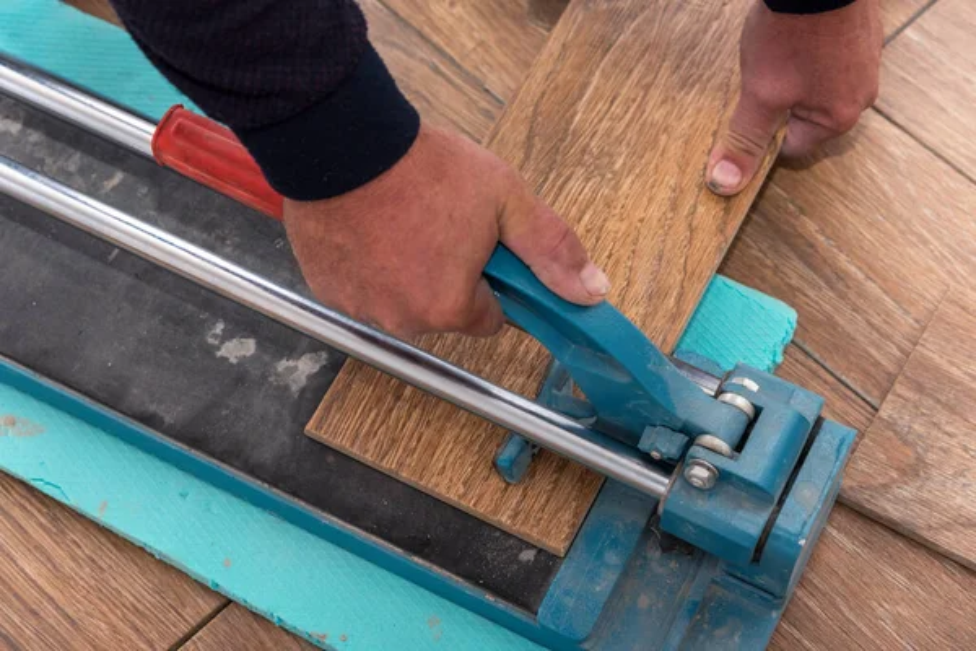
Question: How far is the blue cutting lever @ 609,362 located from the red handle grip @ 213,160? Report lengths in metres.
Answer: Approximately 0.162m

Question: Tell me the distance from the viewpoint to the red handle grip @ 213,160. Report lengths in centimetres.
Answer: Approximately 62.5cm

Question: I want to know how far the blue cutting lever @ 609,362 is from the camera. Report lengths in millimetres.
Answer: Approximately 601mm

